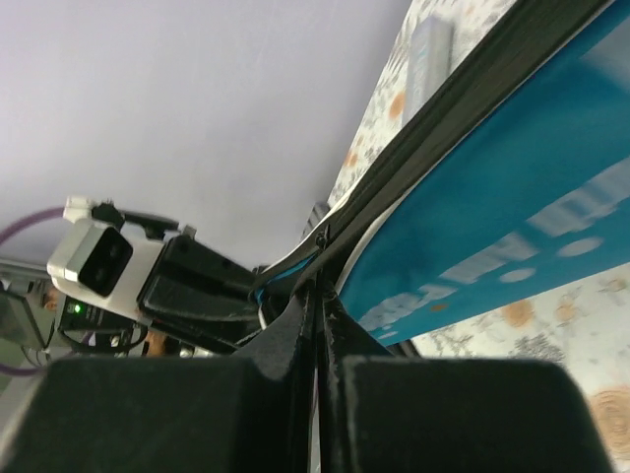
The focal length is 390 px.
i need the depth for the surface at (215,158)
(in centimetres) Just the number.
77
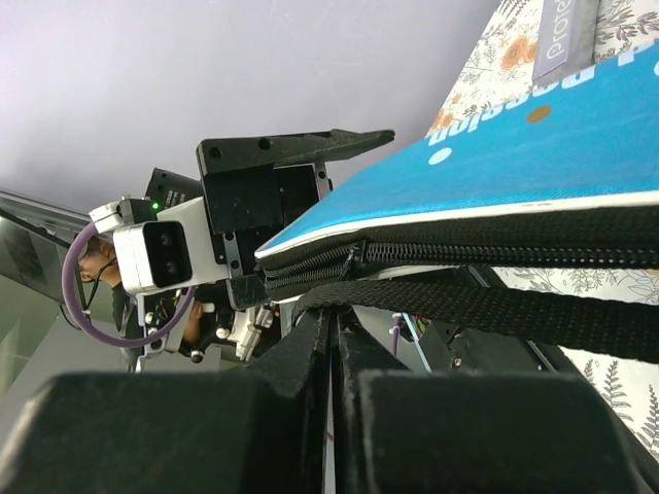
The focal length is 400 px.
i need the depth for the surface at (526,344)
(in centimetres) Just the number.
39
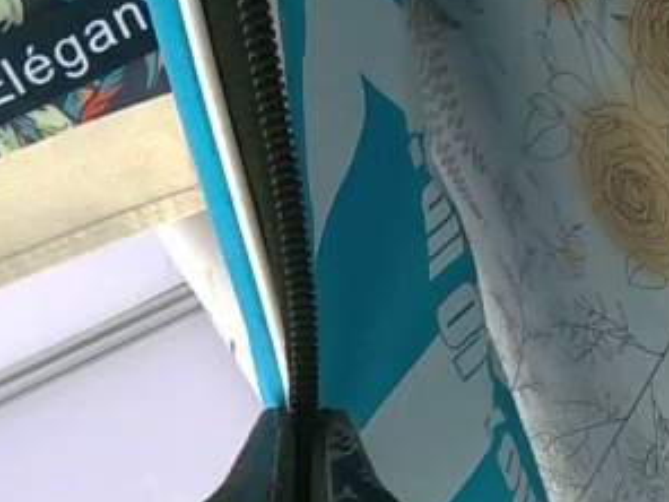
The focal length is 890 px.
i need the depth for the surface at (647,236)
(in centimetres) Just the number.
21
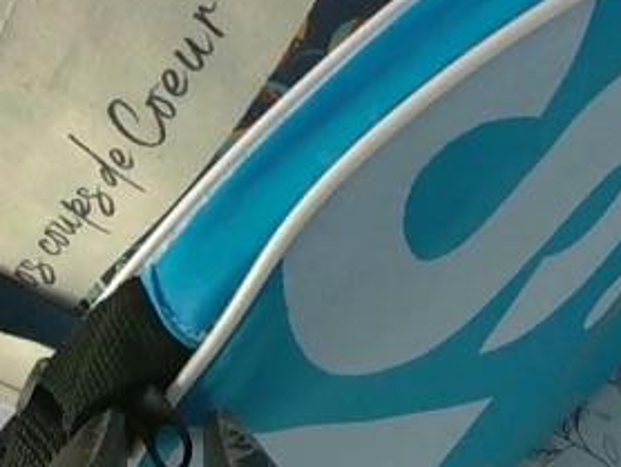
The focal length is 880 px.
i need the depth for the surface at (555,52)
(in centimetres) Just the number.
16
